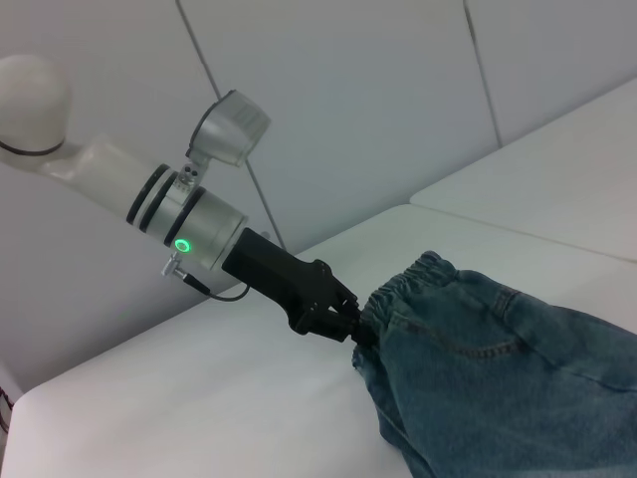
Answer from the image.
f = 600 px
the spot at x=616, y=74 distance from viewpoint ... 40.1 in
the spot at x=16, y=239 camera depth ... 29.2 in
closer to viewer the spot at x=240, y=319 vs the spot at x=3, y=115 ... The spot at x=3, y=115
